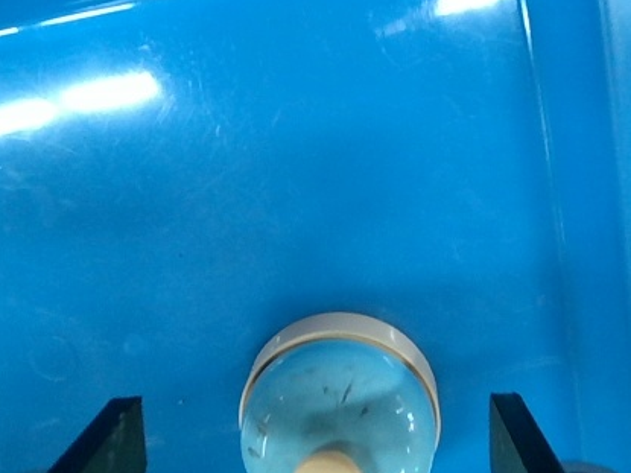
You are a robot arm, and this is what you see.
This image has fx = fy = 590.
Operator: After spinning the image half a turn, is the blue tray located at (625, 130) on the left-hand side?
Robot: yes
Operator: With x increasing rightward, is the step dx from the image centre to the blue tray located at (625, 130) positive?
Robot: yes
